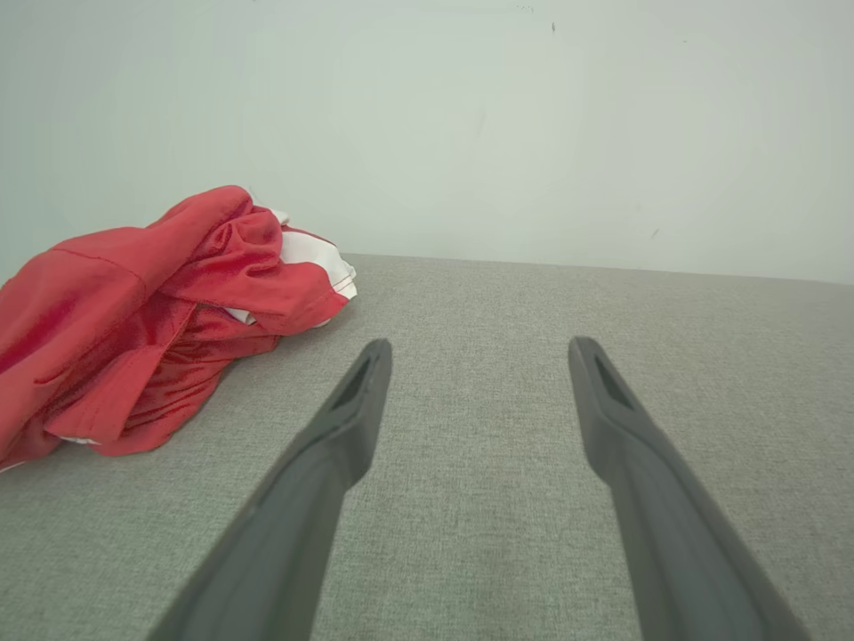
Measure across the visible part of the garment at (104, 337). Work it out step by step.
Physical size ≈ 12.1 cm
Edge pixels: (42, 253), (174, 430)
Size in the image = √((174 - 42)² + (430 - 253)²) = 221 px
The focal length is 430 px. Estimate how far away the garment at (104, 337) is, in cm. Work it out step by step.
Depth = focal length × physical size / size in the image = 430 × 12.1 / 221 = 23.5 cm
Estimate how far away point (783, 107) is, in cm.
56.5
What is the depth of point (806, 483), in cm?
23.7
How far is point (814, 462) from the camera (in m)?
0.249
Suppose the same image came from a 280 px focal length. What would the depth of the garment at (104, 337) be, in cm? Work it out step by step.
Depth = focal length × physical size / size in the image = 280 × 12.1 / 221 = 15.3 cm
